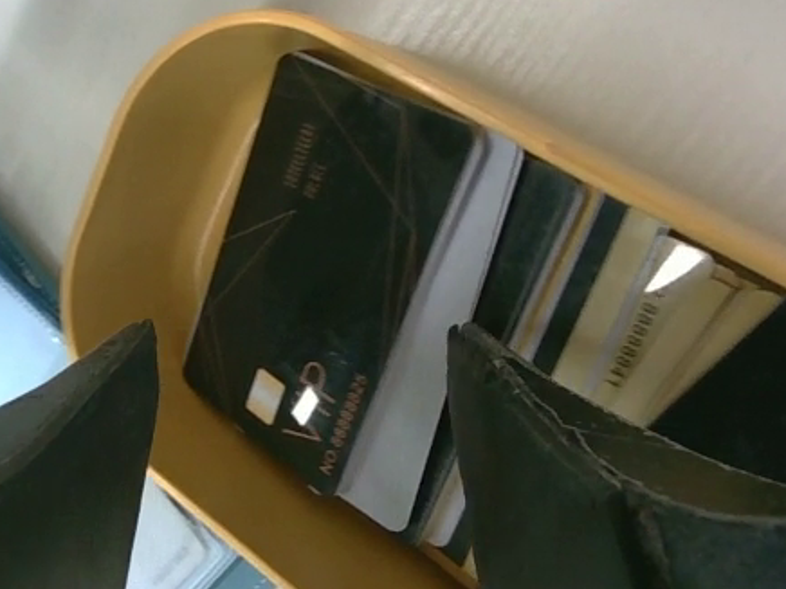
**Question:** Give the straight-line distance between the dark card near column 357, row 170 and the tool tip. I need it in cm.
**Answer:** 3.8 cm

